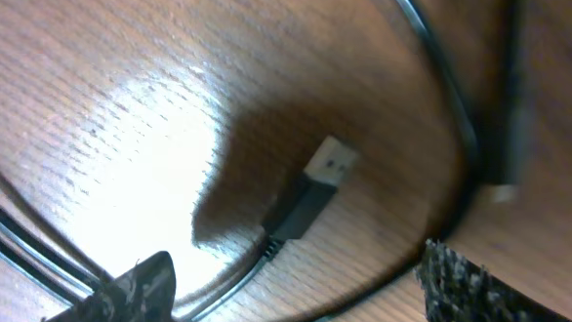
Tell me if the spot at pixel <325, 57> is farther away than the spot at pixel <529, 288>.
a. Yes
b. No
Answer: b
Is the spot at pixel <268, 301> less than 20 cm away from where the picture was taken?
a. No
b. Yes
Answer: b
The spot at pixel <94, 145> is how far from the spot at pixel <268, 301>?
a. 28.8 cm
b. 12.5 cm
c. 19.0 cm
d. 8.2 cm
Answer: d
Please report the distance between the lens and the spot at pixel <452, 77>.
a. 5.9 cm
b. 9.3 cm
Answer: b
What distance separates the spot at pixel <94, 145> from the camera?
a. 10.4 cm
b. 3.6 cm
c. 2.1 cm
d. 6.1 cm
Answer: a
